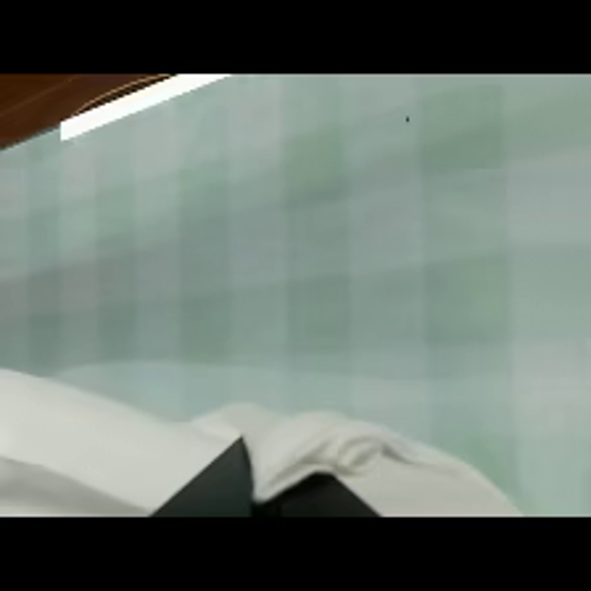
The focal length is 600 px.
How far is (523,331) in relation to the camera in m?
0.267

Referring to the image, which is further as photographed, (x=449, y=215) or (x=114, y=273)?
(x=114, y=273)

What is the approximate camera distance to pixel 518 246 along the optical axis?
0.887 ft

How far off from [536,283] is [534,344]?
2.7 centimetres

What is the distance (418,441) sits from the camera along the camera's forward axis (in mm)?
294

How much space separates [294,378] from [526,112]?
0.172 meters

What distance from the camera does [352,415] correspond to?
0.315m

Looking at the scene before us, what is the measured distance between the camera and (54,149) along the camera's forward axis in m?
0.464

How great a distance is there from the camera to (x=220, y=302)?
0.367 metres

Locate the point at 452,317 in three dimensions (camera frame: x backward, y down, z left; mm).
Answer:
(-285, -5, -92)

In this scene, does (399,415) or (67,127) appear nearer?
(399,415)

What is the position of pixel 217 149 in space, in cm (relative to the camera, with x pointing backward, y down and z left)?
(-37.2, -11.1, 2.4)

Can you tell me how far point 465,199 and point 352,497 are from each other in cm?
19.1

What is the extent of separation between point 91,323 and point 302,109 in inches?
8.25

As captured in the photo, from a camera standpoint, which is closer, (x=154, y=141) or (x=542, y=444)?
(x=542, y=444)

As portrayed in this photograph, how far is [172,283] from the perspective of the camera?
0.390m

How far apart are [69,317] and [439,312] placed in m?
0.276

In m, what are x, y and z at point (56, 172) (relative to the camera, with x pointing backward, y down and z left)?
(-0.461, -0.119, 0.152)

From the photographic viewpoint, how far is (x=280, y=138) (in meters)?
0.346

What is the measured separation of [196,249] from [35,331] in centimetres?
17.0

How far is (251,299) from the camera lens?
0.354 metres
